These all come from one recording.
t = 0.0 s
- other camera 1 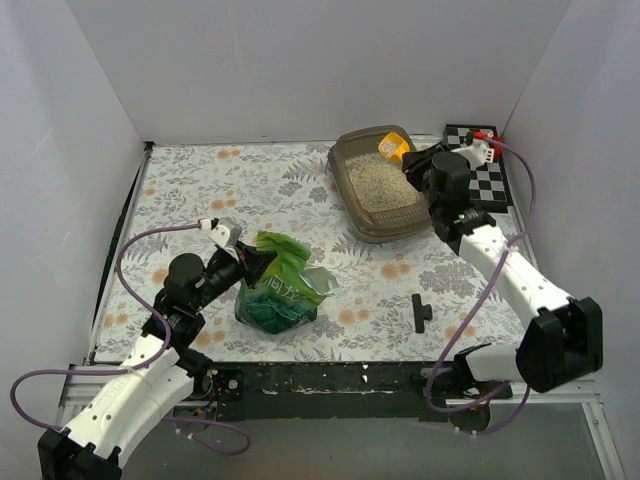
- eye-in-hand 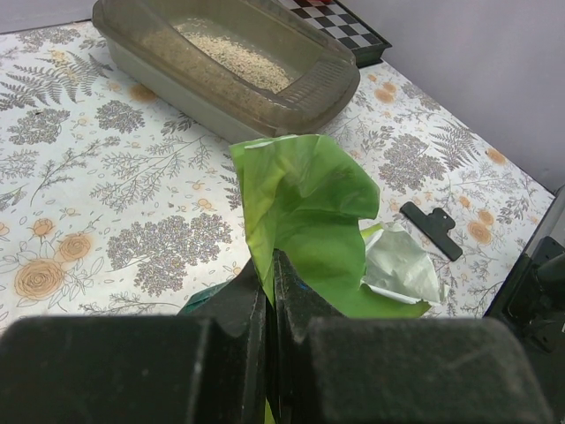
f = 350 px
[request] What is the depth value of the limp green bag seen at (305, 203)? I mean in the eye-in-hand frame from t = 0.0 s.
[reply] 15.0 cm
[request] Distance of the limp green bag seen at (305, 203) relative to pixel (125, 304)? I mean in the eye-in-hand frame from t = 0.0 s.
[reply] 25.2 cm
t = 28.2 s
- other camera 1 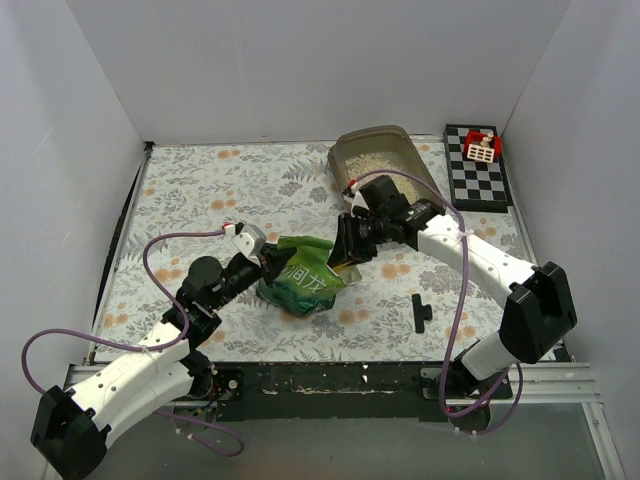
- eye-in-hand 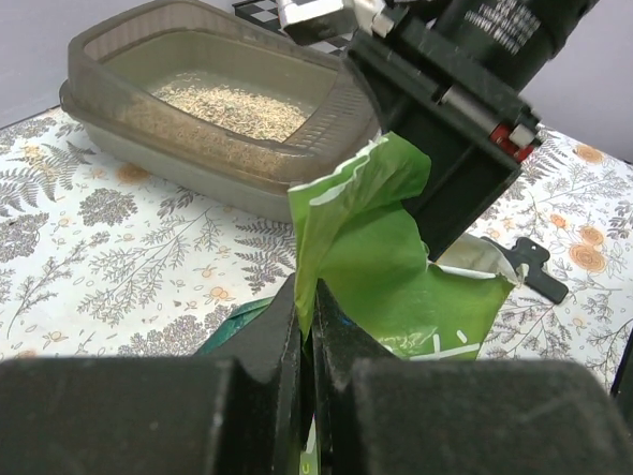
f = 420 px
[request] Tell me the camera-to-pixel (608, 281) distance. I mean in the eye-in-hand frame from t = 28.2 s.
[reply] 45.4 cm
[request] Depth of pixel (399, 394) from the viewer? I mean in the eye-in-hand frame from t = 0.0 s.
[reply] 3.0 cm
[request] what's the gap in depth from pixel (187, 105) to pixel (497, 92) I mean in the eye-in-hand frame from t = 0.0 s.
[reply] 20.1 cm
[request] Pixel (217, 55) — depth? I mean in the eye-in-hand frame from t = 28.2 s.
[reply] 61.9 cm
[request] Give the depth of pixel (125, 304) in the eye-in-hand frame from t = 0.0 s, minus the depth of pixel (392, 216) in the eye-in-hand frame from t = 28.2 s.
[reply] 13.6 cm
